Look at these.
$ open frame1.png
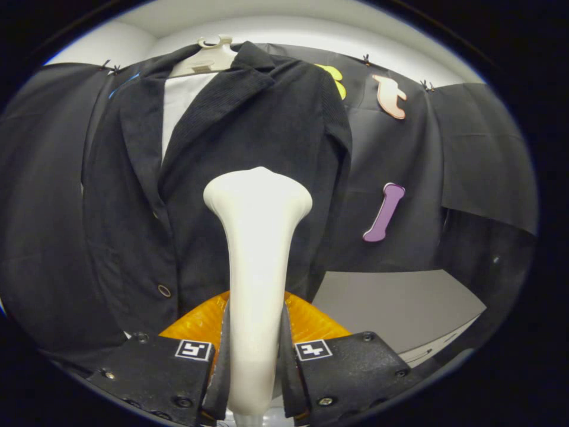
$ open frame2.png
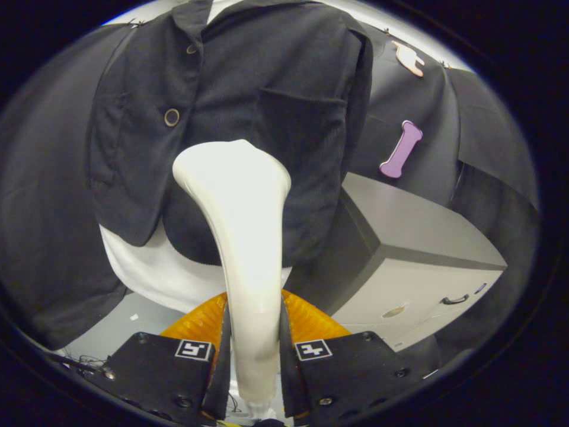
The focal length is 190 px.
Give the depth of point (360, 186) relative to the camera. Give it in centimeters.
The camera is 30.0 cm from point (360, 186).
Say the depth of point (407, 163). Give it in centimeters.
Roughly 67.7 cm from the viewpoint.
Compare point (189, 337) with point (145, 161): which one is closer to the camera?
That would be point (189, 337).
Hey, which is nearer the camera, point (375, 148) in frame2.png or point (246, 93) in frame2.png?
The closer one is point (246, 93) in frame2.png.
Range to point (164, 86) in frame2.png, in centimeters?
It's roughly 13.4 cm from the lens.
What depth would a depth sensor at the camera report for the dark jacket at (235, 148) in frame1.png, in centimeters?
19.4 cm or so.
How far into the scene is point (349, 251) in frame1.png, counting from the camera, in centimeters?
The depth is 73.9 cm.
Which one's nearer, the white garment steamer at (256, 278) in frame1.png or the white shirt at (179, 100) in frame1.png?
Going with the white garment steamer.
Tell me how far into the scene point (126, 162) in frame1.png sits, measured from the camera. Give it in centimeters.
Approximately 17.0 cm.
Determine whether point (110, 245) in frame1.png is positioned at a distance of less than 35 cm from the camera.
yes
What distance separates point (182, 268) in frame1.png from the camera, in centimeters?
Depth: 19.4 cm.
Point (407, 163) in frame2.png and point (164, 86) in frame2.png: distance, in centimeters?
Around 87.0 cm, point to point.
